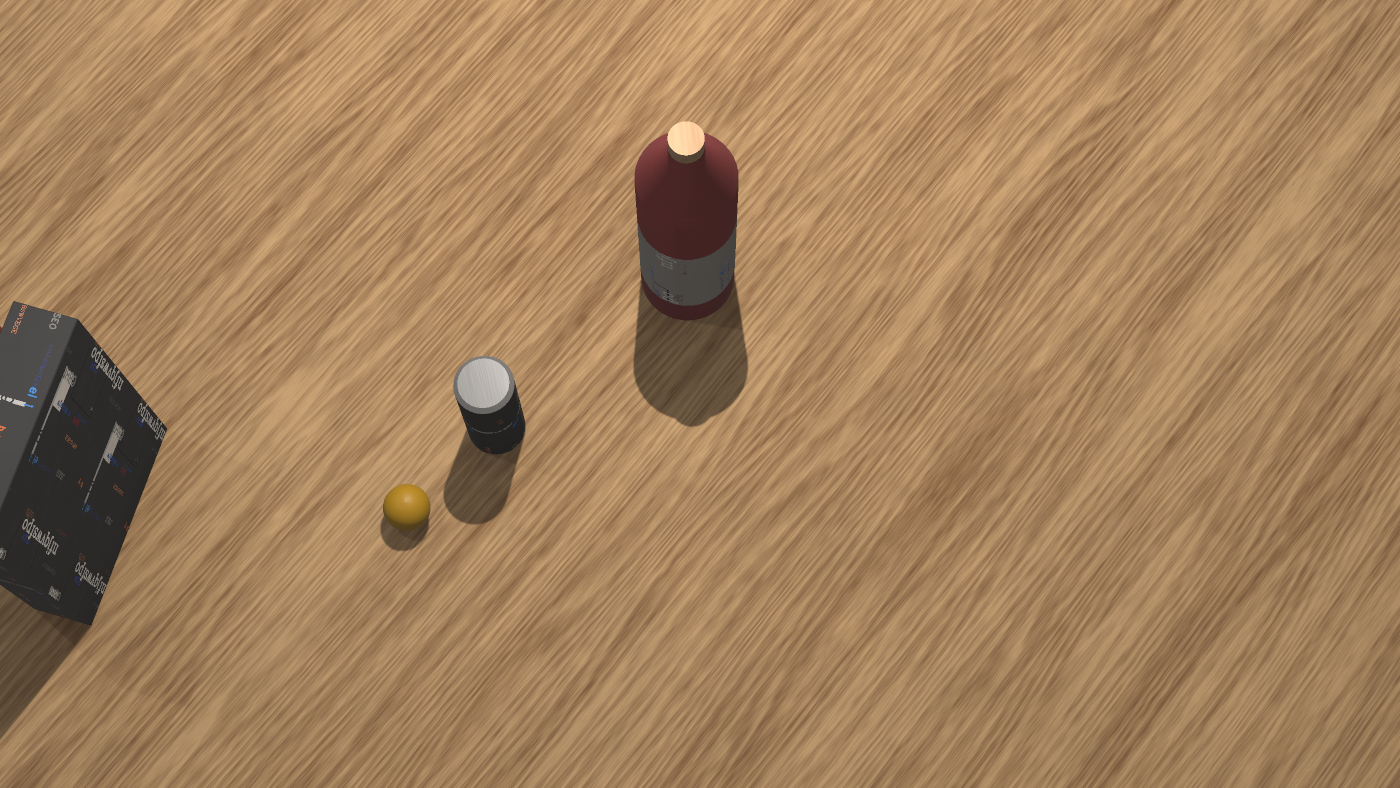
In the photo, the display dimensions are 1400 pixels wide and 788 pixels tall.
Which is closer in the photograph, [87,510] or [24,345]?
[24,345]

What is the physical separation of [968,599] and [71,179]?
0.939 metres

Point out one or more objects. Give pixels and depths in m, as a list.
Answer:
- bottle [687, 222]: 1.774 m
- box [66, 462]: 1.740 m

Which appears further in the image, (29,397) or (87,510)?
(87,510)

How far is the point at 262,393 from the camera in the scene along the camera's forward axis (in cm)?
197.5

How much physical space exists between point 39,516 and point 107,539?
0.175m

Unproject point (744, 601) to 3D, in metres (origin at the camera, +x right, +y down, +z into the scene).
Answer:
(0.040, 0.187, 1.915)

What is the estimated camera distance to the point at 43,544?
1.739 metres

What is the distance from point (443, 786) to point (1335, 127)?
1.052 m

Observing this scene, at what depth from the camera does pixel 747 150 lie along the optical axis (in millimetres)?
2051

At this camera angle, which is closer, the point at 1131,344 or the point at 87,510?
the point at 87,510

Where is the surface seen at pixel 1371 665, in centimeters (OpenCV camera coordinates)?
(59.9, 24.2, 189.8)

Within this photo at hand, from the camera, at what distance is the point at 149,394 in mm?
1975

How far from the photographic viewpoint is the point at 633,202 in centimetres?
203.4

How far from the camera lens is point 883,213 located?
79.96 inches

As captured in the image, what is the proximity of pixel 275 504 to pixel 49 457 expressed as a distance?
11.03 inches

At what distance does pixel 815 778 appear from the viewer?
6.125 feet

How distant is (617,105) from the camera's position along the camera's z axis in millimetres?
2065
